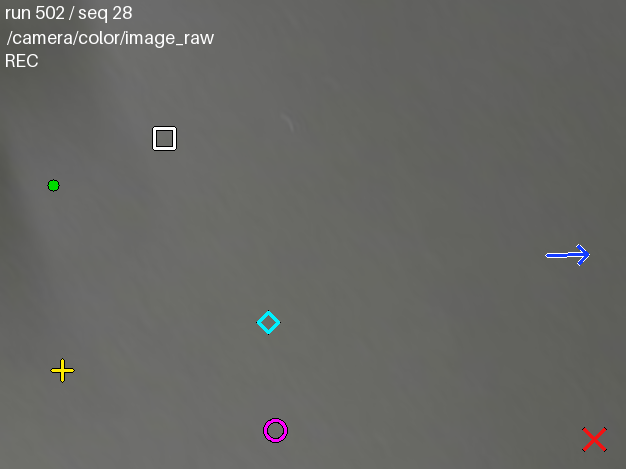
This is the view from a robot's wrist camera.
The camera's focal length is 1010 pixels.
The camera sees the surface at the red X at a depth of 35 centimetres.
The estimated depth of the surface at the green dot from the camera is 39 centimetres.
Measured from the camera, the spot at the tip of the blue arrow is 35 centimetres away.
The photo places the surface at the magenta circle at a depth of 37 centimetres.
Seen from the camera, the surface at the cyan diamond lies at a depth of 37 centimetres.
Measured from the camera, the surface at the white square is 38 centimetres away.
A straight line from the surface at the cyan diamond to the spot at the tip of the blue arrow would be 12 centimetres long.
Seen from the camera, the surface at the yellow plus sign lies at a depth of 39 centimetres.
